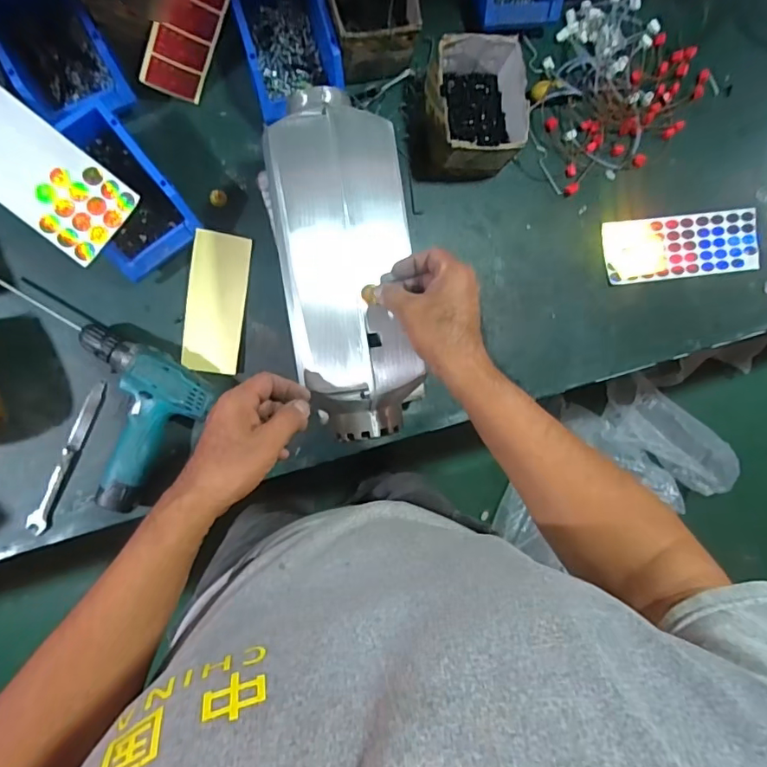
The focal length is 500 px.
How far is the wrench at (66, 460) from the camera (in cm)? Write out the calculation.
Opposite edges: (105, 382), (32, 533)
True size across the line of sight ≈ 22.0 cm
Size in the image = √((105 - 32)² + (533 - 382)²) = 168 px
Distance = focal length × true size / size in the image = 500 × 22.0 / 168 = 65.5 cm
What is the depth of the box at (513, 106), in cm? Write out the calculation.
Opposite edges: (476, 33), (477, 179)
True size across the line of sight ≈ 19.9 cm
Size in the image = √((477 - 476)² + (179 - 33)²) = 146 px
Distance = focal length × true size / size in the image = 500 × 19.9 / 146 = 68.2 cm
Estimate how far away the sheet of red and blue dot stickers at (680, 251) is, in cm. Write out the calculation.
Opposite edges: (603, 255), (758, 239)
True size across the line of sight ≈ 24.4 cm
Size in the image = √((758 - 603)² + (255 - 239)²) = 156 px
Distance = focal length × true size / size in the image = 500 × 24.4 / 156 = 78.2 cm
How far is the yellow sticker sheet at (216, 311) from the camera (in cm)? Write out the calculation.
Opposite edges: (224, 233), (207, 372)
True size across the line of sight ≈ 18.6 cm
Size in the image = √((224 - 207)² + (372 - 233)²) = 140 px
Distance = focal length × true size / size in the image = 500 × 18.6 / 140 = 66.4 cm
